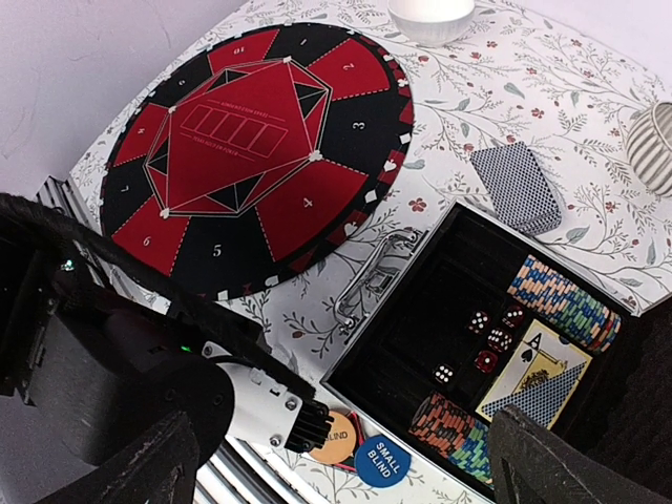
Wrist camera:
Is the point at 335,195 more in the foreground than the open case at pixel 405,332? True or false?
false
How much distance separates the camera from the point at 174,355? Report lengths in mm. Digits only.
112
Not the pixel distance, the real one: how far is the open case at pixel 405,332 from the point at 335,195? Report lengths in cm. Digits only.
16.0
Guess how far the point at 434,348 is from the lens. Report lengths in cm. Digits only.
29.6
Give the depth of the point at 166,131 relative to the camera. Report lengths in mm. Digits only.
489
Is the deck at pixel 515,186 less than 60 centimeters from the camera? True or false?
true
